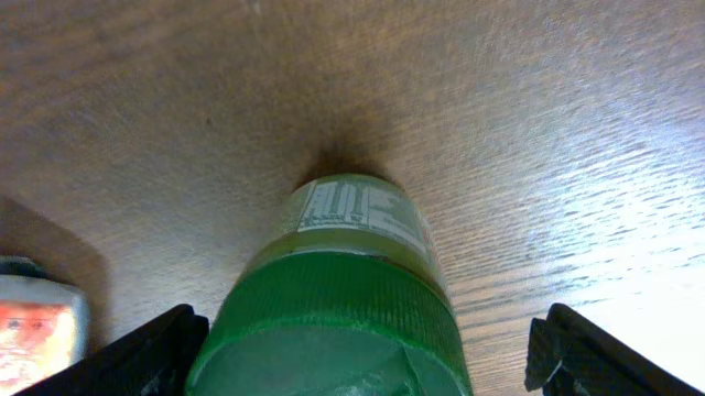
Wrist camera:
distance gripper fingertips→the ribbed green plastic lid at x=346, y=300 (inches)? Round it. 1 in.
